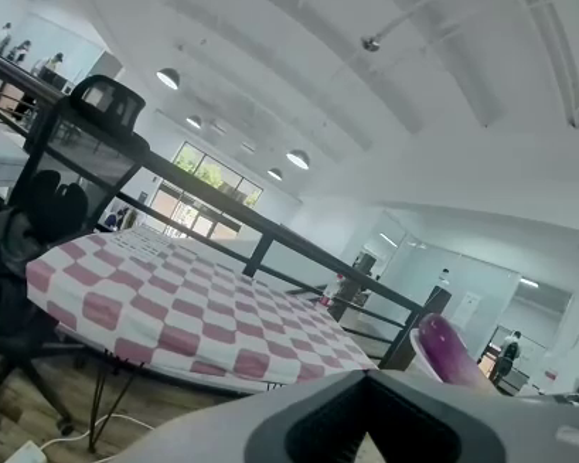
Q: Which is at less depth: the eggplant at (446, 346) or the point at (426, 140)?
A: The eggplant at (446, 346).
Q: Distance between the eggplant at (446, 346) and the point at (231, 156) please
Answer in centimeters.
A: 784 cm.
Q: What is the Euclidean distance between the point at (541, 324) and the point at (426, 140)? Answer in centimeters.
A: 470 cm.
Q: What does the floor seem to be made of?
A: Wood or wood-look planks
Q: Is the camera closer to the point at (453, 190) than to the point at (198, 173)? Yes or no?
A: Yes.
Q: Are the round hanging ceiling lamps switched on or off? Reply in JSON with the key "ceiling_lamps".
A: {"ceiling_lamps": "on"}
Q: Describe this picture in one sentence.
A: A tilted view of a bright, white-walled workspace shows a table with a checkered cover beside a dark railing, a black office chair on the left, a purple object near the gripper, and people in the background.
